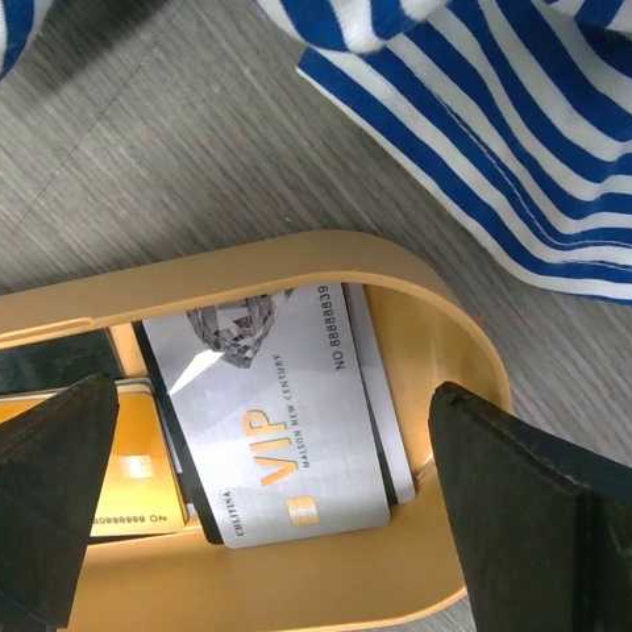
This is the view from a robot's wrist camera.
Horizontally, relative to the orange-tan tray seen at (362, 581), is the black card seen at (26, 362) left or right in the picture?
left
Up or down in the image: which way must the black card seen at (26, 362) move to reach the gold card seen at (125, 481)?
down
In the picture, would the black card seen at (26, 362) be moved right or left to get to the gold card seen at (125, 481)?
right
